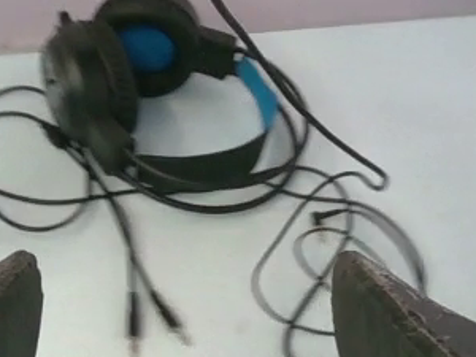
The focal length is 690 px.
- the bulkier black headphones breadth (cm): 19.5
